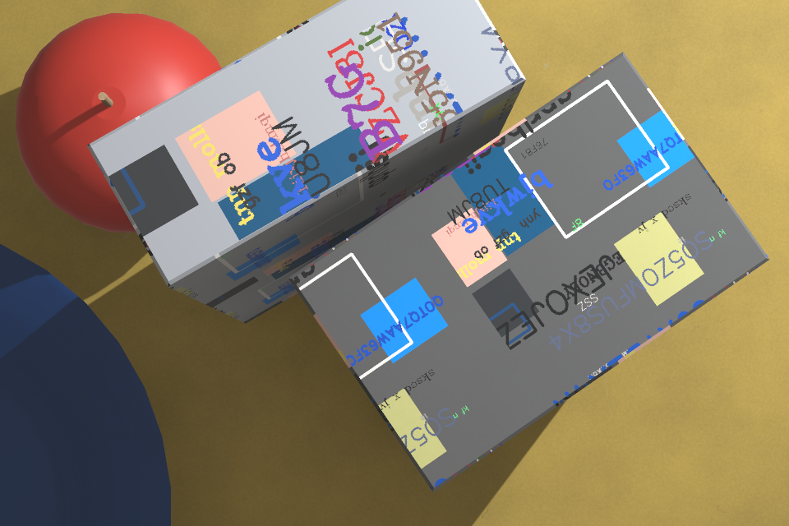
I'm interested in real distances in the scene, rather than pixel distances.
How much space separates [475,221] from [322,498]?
0.183 meters

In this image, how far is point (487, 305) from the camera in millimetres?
324

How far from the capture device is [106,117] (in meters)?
0.422

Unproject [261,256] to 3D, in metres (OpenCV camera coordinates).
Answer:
(-0.032, -0.002, 0.340)

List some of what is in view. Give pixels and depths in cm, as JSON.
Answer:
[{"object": "box", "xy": [528, 270], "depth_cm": 32.5}]

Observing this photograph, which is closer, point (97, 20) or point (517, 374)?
point (517, 374)

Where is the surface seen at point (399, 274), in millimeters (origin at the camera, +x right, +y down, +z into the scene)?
(1, 3, 324)

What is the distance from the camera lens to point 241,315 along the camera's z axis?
44.7 cm

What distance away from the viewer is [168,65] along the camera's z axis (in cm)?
42.9

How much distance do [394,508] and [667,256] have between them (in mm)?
186

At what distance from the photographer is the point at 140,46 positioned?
429 mm

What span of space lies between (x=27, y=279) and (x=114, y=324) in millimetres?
37

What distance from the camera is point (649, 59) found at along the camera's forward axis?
0.493 meters

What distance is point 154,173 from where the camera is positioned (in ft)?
0.998

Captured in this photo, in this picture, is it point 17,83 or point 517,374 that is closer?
point 517,374

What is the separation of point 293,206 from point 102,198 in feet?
0.475

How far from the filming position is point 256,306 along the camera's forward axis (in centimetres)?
44.8

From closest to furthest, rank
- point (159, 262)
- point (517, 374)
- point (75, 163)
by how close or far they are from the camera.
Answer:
point (159, 262) < point (517, 374) < point (75, 163)
